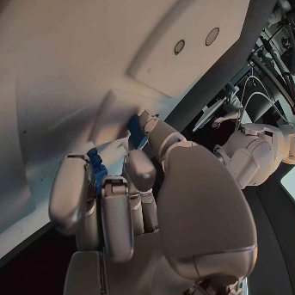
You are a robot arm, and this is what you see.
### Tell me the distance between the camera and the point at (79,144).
10.4 centimeters

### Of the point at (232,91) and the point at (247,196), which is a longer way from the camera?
the point at (247,196)

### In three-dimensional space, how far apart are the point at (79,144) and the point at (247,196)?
292.8 centimeters

